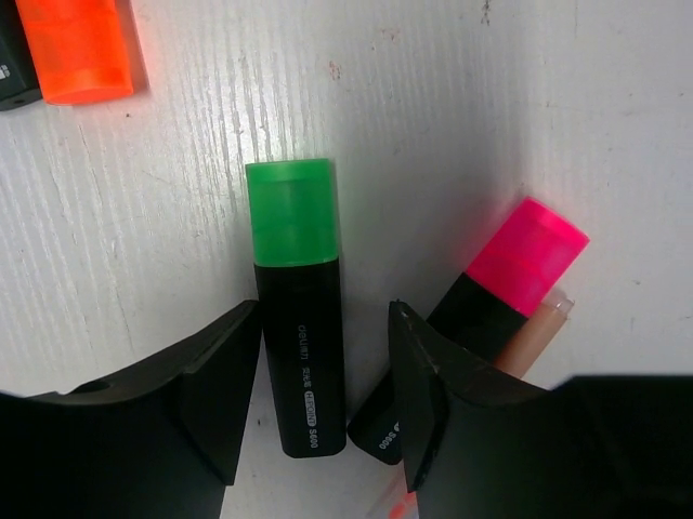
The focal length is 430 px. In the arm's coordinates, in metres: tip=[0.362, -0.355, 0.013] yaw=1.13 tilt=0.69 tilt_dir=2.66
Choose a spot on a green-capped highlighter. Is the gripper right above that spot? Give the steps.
Green-capped highlighter: pixel (292, 194)
Going straight down, the gripper lands at: (323, 311)
Error right in the picture ≈ -0.008 m
Error up in the picture ≈ 0.041 m
Picture right, in the arm's axes = (cos(yaw), sin(yaw)) = (cos(1.13), sin(1.13)) = (0.427, 0.904)
Picture up, in the arm's axes = (-sin(yaw), cos(yaw)) = (-0.904, 0.427)
Move = error right × picture right + error up × picture up = -0.008 × (0.427, 0.904) + 0.041 × (-0.904, 0.427) = (-0.040, 0.010) m
Target = tip + move = (0.362, -0.355) + (-0.040, 0.010) = (0.322, -0.345) m
Length of the move = √((-0.040)² + 0.010²) = 0.041 m
Lined up (within 0.02 m)? 0.041 ≥ 0.02, so no
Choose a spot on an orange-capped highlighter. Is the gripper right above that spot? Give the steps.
Orange-capped highlighter: pixel (73, 35)
Going straight down, the gripper lands at: (323, 311)
Error right in the picture ≈ -0.069 m
Error up in the picture ≈ 0.086 m
Picture right, in the arm's axes = (cos(yaw), sin(yaw)) = (cos(1.13), sin(1.13)) = (0.427, 0.904)
Picture up, in the arm's axes = (-sin(yaw), cos(yaw)) = (-0.904, 0.427)
Move = error right × picture right + error up × picture up = -0.069 × (0.427, 0.904) + 0.086 × (-0.904, 0.427) = (-0.107, -0.026) m
Target = tip + move = (0.362, -0.355) + (-0.107, -0.026) = (0.255, -0.381) m
Length of the move = √((-0.107)² + (-0.026)²) = 0.110 m
Lined up (within 0.02 m)? 0.110 ≥ 0.02, so no
